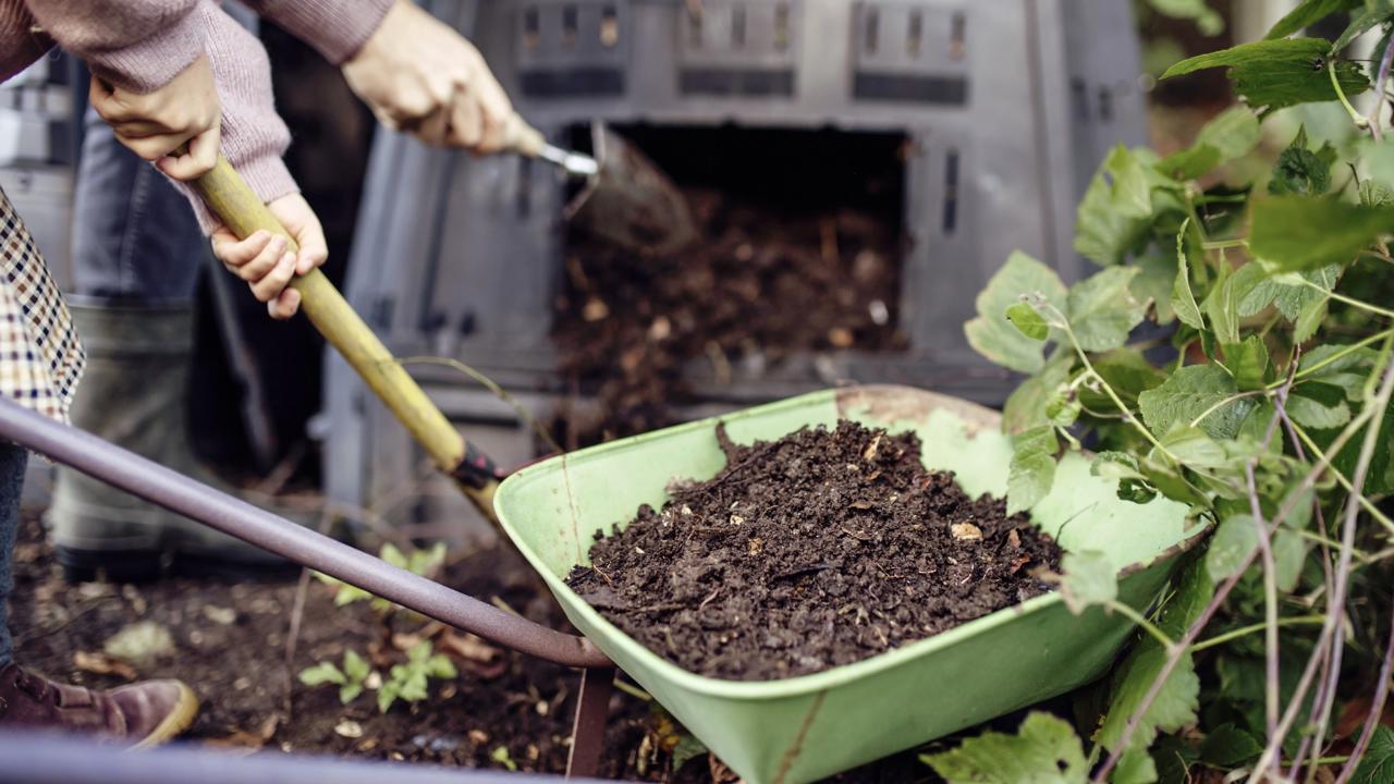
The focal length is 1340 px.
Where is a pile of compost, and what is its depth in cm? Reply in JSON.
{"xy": [810, 555], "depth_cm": 98.8}
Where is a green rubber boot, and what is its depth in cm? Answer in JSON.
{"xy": [149, 430], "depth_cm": 156.8}
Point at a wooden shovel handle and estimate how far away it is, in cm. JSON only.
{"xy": [357, 343], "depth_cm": 113.3}
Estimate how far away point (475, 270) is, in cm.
154.8
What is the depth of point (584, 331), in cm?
153.3
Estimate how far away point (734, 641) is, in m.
0.911
